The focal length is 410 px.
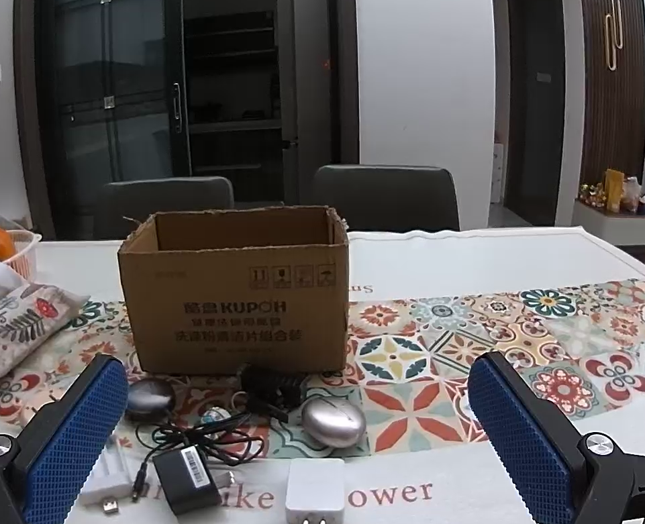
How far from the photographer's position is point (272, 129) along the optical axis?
336.4cm

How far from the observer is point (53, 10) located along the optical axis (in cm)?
135.3

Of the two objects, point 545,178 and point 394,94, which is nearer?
point 394,94

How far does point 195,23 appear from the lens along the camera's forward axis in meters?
3.091

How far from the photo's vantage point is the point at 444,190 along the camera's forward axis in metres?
1.013

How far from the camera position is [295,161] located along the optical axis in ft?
6.099

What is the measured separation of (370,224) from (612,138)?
2474 mm

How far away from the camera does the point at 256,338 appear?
1.362 ft

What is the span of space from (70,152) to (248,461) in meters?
1.862

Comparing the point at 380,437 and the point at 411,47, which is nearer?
the point at 380,437

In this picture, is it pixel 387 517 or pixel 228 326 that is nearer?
pixel 387 517

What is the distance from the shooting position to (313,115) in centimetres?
175.7

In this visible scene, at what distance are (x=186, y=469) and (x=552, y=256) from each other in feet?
2.418

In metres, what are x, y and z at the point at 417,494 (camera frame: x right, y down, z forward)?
(0.079, 0.189, 0.293)

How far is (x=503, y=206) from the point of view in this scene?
12.192ft

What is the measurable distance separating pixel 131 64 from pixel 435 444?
1.812 m

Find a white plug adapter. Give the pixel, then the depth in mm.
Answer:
(315,498), 269 mm

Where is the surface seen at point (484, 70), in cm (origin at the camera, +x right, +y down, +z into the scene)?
(68.4, -78.2, 149.2)
